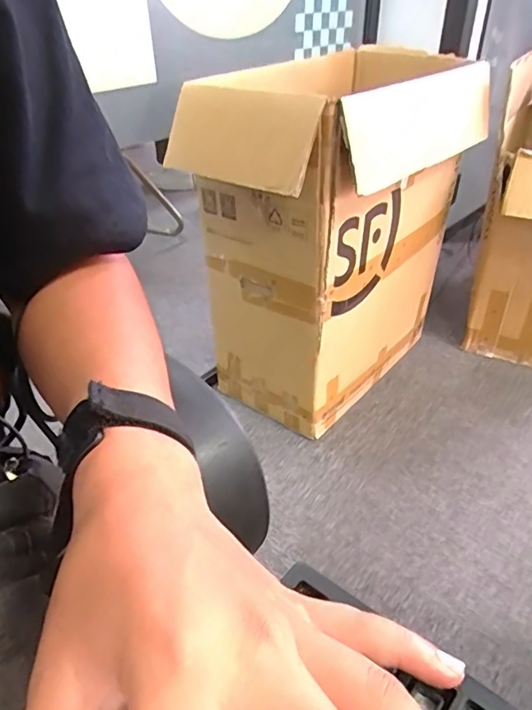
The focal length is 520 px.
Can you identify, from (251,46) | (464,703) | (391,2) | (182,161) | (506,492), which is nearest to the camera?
(464,703)

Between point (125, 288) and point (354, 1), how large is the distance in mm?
1276

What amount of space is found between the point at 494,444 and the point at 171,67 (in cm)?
113.5

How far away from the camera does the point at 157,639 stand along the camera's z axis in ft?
0.48

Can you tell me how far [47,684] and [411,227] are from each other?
3.606 ft

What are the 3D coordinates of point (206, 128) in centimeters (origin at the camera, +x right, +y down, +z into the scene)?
(-9.6, -36.3, 82.6)

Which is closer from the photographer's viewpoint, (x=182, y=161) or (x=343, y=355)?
(x=182, y=161)

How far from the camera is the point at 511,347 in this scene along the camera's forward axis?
1.35m

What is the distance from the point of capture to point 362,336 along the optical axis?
124.2 centimetres

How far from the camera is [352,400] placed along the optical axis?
1.27m

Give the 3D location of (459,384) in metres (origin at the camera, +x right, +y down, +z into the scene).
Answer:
(0.503, 0.076, 1.340)

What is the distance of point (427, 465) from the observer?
43.32 inches

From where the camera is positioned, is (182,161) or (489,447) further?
(489,447)

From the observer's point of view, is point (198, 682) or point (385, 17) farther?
point (385, 17)

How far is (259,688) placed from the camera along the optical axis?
148 millimetres

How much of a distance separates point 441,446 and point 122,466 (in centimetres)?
102.2

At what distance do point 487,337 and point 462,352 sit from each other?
0.241ft

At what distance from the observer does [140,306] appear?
1.102 ft

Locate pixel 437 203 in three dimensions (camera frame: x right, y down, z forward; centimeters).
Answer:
(38.5, -34.1, 115.8)

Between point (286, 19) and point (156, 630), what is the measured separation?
49.11 inches

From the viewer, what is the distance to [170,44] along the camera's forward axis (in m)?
1.20

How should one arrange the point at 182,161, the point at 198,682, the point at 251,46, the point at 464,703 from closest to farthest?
the point at 198,682 < the point at 464,703 < the point at 182,161 < the point at 251,46

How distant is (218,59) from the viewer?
3.905 ft
